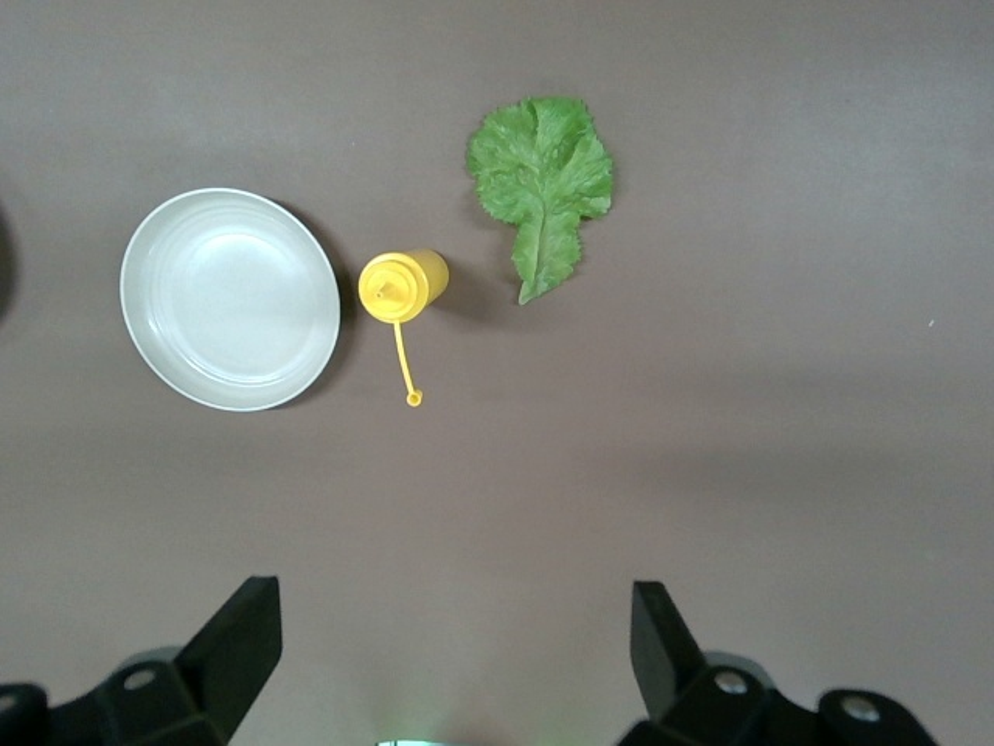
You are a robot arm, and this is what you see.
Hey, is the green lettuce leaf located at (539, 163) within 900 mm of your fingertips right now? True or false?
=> true
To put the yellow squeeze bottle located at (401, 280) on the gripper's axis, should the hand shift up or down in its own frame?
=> up
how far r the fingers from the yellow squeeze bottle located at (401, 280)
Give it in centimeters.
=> 26.3 cm
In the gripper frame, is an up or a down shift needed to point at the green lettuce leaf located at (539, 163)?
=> up
